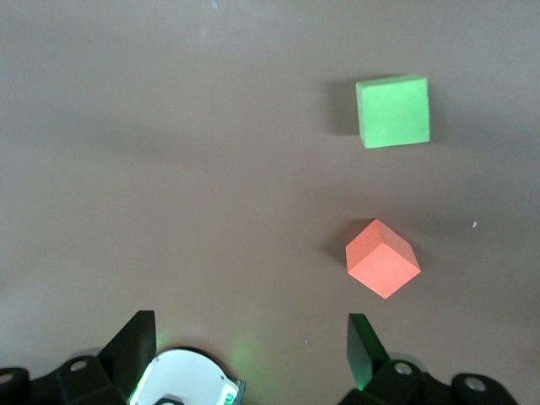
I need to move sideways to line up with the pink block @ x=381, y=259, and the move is 13.8 cm right.
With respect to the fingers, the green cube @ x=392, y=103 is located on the right.
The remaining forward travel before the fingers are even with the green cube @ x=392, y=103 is 15.4 cm.
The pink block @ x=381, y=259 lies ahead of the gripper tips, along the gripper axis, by 21.9 cm.
